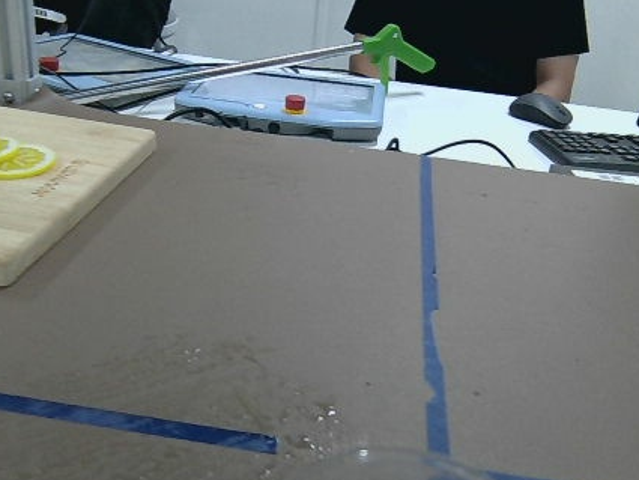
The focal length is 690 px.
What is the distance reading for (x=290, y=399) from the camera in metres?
0.33

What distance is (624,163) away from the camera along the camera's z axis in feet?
3.16

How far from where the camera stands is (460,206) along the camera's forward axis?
0.56 m

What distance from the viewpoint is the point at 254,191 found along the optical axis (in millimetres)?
540

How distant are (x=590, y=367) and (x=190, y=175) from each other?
32.9cm

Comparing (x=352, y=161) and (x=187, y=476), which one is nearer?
(x=187, y=476)

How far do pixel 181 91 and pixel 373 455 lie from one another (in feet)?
2.69

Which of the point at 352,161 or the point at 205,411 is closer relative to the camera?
the point at 205,411

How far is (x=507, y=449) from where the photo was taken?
31.5cm

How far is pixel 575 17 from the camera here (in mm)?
1496

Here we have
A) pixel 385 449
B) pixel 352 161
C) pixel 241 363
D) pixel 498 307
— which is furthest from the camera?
pixel 352 161

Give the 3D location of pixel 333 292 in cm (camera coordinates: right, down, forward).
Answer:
(0.8, 3.2, 41.9)

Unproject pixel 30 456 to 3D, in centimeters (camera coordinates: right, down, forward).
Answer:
(-11.7, 8.8, 28.1)

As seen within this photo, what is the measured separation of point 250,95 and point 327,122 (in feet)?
0.46

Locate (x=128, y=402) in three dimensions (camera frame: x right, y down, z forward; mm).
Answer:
(-87, 74, 316)

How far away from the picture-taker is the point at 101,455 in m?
0.29

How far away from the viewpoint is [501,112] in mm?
1197

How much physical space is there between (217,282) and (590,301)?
0.23m

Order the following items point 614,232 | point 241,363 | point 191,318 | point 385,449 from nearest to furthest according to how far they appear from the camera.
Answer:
point 385,449, point 241,363, point 191,318, point 614,232

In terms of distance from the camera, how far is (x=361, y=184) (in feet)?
1.89

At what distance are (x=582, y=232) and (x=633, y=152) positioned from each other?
1.781ft

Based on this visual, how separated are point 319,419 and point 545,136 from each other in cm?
83.2

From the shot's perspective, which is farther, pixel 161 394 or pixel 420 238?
pixel 420 238
